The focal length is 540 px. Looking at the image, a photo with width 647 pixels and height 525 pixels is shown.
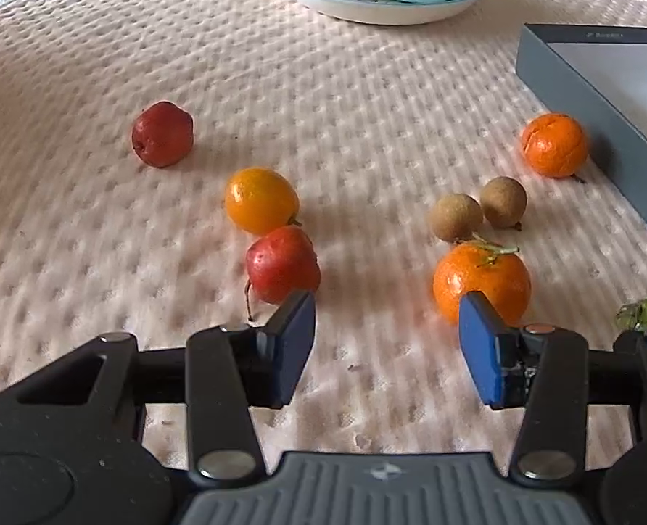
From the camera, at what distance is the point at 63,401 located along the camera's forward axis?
0.273 feet

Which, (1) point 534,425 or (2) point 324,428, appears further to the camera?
(2) point 324,428

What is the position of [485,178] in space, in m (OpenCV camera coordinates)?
(0.091, -0.046, 0.292)

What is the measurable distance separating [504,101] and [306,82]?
14.1 centimetres

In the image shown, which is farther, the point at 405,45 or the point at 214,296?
the point at 405,45

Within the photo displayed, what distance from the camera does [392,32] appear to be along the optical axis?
431 millimetres

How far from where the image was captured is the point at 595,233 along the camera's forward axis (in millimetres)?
261

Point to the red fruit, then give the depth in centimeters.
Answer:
[281, 263], 21.5 centimeters

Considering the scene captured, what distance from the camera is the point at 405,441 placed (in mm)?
187

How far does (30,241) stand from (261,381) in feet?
0.655

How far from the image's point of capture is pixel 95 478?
61 mm

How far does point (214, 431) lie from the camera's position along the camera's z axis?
0.236ft

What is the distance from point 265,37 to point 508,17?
0.795ft

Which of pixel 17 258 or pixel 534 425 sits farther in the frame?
pixel 17 258

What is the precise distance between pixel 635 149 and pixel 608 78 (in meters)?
0.156

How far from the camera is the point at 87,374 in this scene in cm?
9.2

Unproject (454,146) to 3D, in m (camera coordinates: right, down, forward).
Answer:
(0.078, -0.069, 0.313)

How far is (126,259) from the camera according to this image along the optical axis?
0.806ft
